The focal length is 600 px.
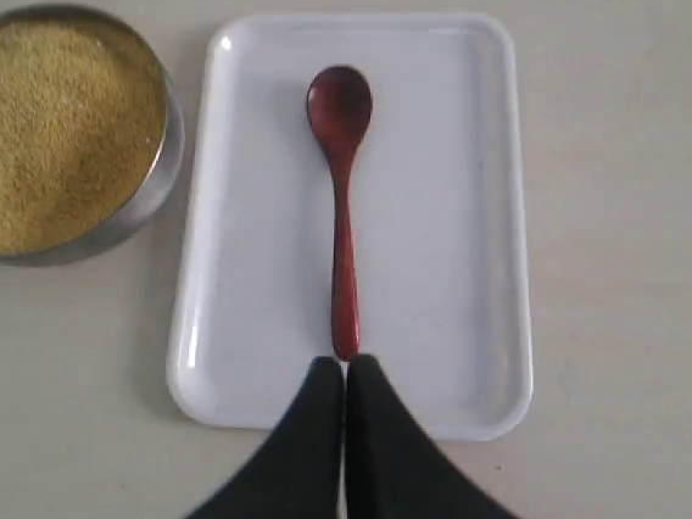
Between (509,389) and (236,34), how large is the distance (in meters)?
0.28

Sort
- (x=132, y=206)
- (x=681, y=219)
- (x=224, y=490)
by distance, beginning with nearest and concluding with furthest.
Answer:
(x=224, y=490) < (x=132, y=206) < (x=681, y=219)

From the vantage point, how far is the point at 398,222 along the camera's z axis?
1.166ft

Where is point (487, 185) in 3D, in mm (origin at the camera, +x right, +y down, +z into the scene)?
(84, -44, 356)

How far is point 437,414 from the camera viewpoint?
32.5 centimetres

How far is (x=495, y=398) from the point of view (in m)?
0.32

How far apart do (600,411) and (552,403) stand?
0.080ft

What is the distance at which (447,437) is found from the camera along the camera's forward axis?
0.32 m

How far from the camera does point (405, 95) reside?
14.89 inches

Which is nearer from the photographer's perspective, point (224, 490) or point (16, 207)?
point (224, 490)

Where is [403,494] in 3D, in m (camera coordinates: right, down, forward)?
(0.007, 0.028, 0.074)

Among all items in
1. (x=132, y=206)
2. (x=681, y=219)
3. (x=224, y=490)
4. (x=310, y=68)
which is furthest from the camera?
(x=310, y=68)

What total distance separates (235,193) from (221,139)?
0.04 m

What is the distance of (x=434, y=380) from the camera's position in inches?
12.97

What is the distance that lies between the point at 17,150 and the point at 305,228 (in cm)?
16.0

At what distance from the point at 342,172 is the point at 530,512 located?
0.21 meters

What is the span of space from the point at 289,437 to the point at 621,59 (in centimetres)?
37.1

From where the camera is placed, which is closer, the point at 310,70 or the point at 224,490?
the point at 224,490

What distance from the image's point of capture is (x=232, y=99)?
1.268 ft

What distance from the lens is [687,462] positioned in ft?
1.01

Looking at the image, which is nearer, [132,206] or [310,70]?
[132,206]

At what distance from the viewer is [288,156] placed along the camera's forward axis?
373mm

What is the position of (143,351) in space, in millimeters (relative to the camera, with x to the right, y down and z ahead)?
(-116, 52, 347)
